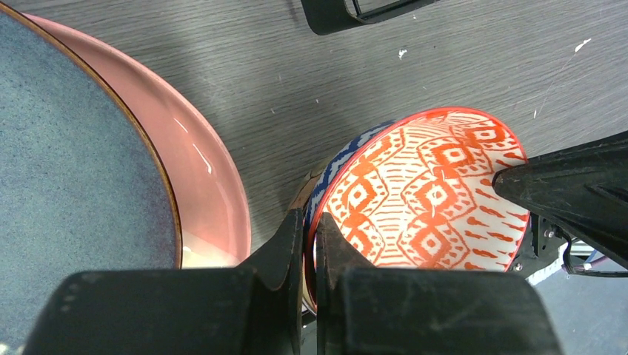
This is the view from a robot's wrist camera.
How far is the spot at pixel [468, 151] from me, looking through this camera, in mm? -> 158 millimetres
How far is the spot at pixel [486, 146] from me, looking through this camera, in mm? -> 151 millimetres
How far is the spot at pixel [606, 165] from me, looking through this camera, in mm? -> 121 millimetres
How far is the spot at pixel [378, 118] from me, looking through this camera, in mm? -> 261 millimetres
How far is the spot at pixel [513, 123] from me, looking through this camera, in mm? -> 326 millimetres
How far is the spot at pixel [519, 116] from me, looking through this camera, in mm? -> 327 millimetres
